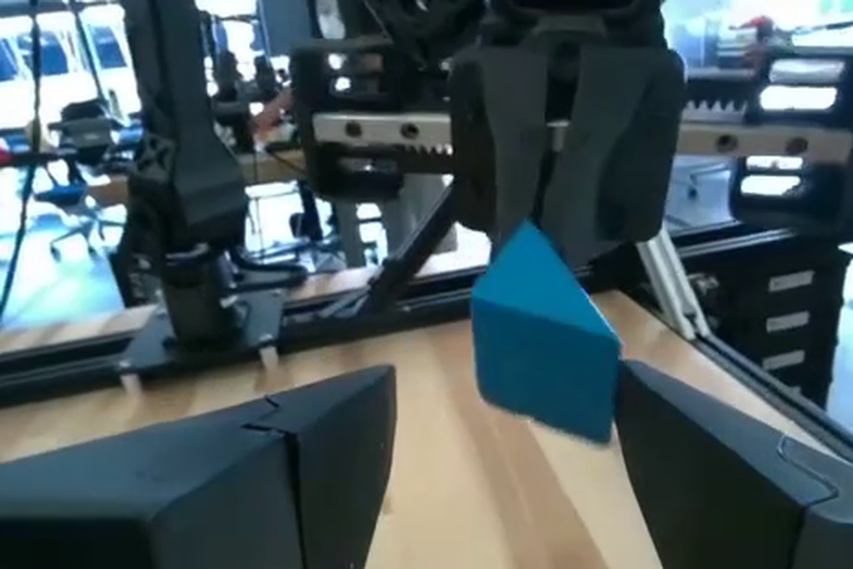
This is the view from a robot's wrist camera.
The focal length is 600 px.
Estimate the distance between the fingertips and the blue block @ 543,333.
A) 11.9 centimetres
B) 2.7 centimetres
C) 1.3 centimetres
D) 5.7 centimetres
C
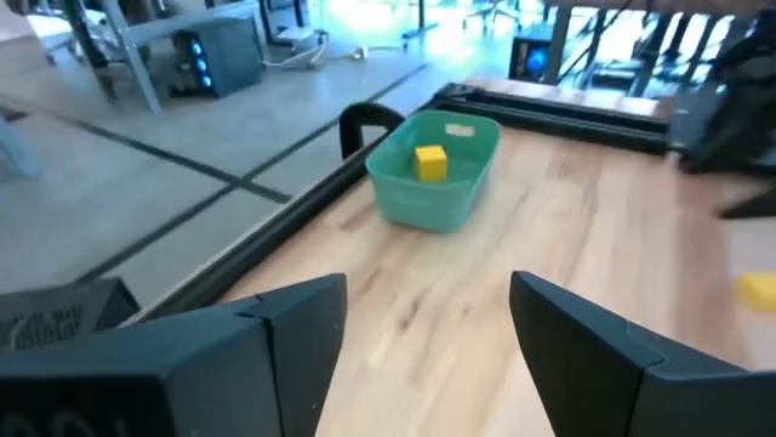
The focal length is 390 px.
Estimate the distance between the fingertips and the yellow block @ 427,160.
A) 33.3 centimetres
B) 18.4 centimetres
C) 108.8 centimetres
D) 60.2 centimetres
A
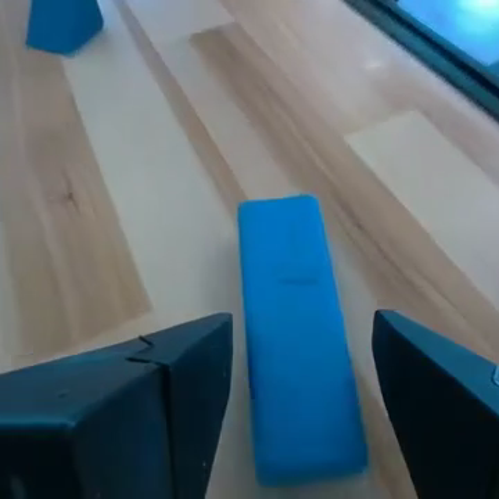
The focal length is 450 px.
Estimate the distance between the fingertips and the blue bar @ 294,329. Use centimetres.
0.9 centimetres
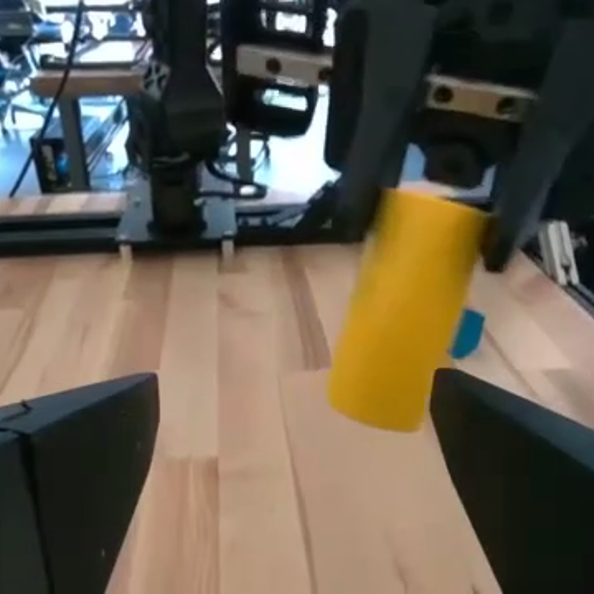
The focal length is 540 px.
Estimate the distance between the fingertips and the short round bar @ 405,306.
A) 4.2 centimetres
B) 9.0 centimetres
A
